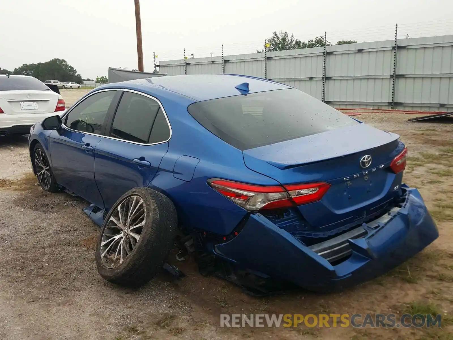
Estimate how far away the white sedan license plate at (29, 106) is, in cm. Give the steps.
Edge pixels: (20, 105), (37, 105)
Actual span ≈ 36.6 cm
Span in pixels = 37 - 20 = 17 px
Focal length ≈ 420 px
Distance from the camera = focal length × actual span / span in pixels = 420 × 36.6 / 17 = 904.2 cm
